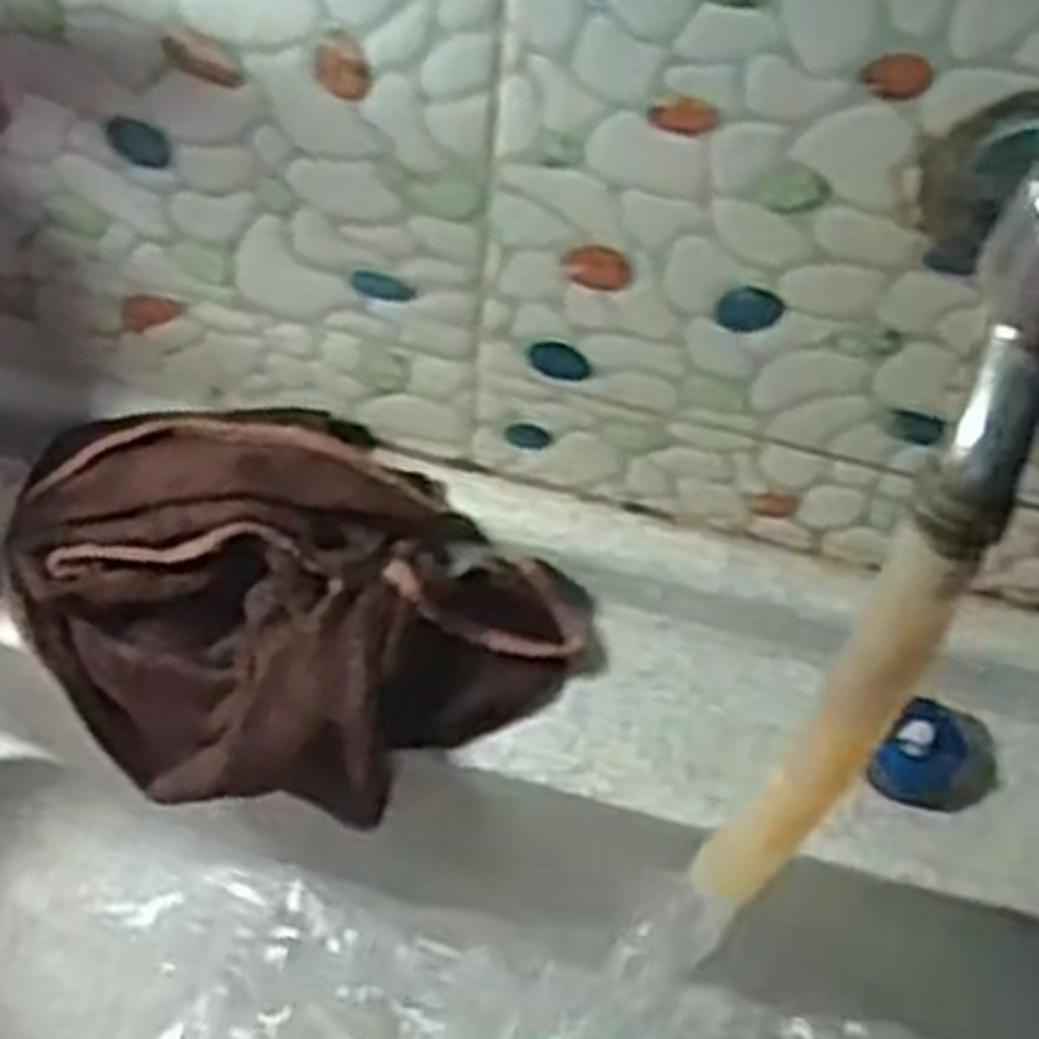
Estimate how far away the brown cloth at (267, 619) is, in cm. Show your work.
Opposite edges: (13, 616), (594, 616)
Real size ≈ 19.2 cm
Size in pixels = 594 - 13 = 581 px
Focal length ≈ 1670 px
Distance = focal length × real size / size in pixels = 1670 × 19.2 / 581 = 55.2 cm
